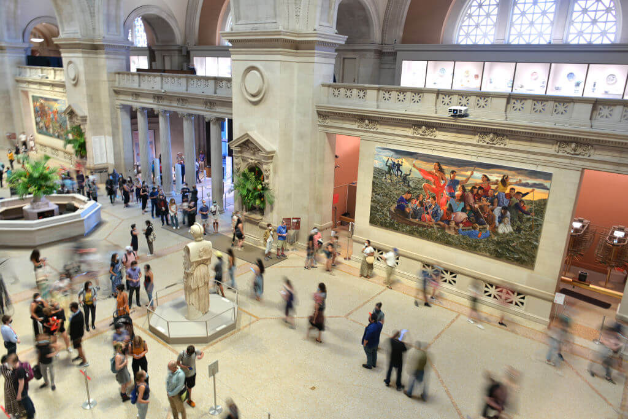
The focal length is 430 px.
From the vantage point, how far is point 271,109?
1441 centimetres

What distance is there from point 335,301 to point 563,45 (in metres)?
12.1

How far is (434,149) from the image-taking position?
12008mm

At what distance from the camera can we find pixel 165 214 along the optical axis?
17.5 m

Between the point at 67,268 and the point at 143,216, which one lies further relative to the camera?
the point at 143,216

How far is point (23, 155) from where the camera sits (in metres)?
16.7

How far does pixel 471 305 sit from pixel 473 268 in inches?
50.0

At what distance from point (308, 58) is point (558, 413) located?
1151 cm

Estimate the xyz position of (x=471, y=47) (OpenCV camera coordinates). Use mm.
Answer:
(6268, -6414, 17109)

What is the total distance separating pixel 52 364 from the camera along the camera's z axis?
26.5ft

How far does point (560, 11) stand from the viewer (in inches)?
627

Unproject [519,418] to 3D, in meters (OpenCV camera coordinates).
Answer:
(3.76, 3.81, 7.90)

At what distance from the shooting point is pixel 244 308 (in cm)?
1135

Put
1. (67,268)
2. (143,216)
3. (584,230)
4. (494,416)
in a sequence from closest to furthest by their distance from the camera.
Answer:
(494,416)
(67,268)
(584,230)
(143,216)

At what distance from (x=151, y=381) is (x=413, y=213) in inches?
324

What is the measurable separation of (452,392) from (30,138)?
100 feet

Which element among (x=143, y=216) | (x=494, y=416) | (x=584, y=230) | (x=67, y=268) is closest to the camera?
(x=494, y=416)

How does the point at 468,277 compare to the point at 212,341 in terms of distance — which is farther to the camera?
the point at 468,277

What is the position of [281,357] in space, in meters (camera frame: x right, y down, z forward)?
(-0.70, 3.21, 9.34)

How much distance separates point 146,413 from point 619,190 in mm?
14461

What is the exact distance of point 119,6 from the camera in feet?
68.7

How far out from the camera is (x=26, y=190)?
612 inches

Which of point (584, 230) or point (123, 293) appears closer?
point (123, 293)
